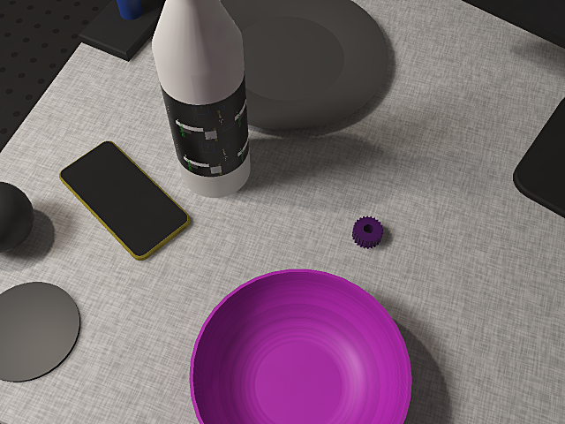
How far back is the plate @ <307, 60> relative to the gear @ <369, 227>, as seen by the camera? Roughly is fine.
approx. 0.13 metres
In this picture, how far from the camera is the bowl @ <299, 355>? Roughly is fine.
approx. 0.56 metres
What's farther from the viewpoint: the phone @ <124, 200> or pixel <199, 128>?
the phone @ <124, 200>
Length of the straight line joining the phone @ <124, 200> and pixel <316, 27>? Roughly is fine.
approx. 0.34 metres
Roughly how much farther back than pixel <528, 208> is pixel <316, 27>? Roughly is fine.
approx. 0.13 metres
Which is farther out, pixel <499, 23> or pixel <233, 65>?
pixel <499, 23>
